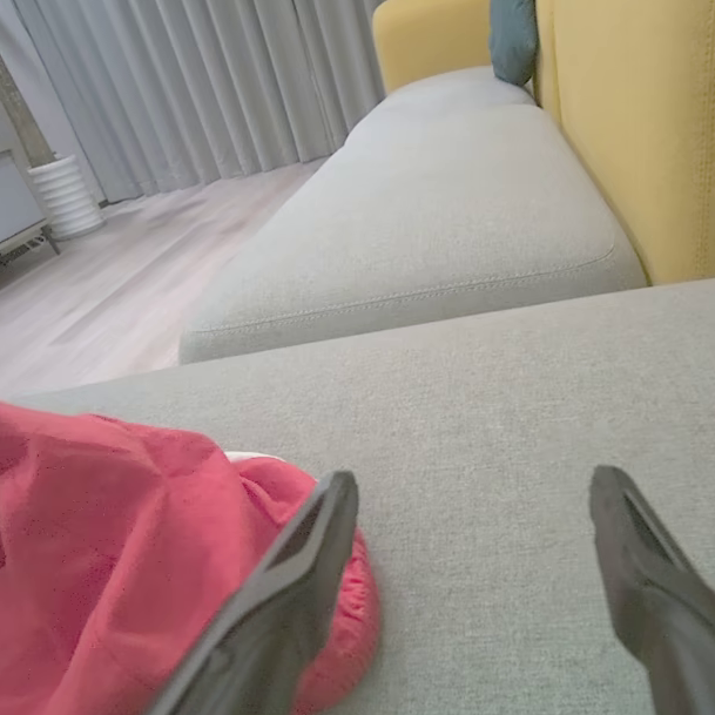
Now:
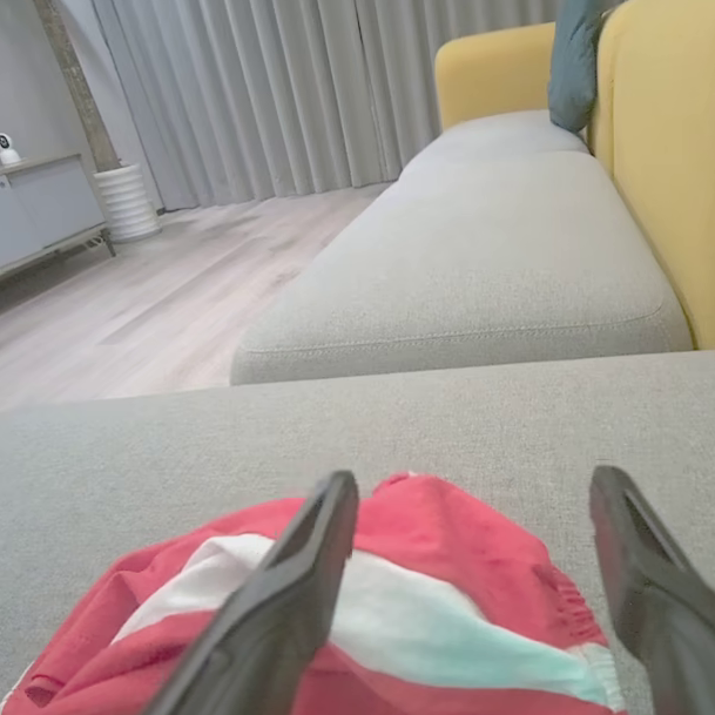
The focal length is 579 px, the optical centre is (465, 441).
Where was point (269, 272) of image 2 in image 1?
[220, 257]
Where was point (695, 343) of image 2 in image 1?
[649, 281]
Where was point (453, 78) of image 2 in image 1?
[391, 39]
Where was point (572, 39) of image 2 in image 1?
out of view
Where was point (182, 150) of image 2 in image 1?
[119, 138]
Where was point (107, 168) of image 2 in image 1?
[41, 162]
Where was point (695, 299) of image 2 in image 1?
[646, 237]
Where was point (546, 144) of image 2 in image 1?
[491, 100]
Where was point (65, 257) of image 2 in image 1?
[7, 259]
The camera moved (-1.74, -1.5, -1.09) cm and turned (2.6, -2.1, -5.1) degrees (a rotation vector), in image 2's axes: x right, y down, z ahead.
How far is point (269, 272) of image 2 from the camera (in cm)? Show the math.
In image 1: (220, 257)
Lens distortion: small
With the camera's turn undone = (220, 257) rotated by (-2.6, 2.1, 5.1) degrees = (263, 268)
Disparity in x = 263 - 269 = -6 px, too small to triangulate
Estimated depth ~ 222.9 cm
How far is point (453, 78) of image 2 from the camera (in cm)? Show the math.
In image 1: (391, 39)
Lens distortion: small
With the camera's turn undone = (391, 39) rotated by (-2.6, 2.1, 5.1) degrees = (448, 74)
Disparity in x = 448 - 453 = -5 px, too small to triangulate
Estimated depth ~ 253.0 cm
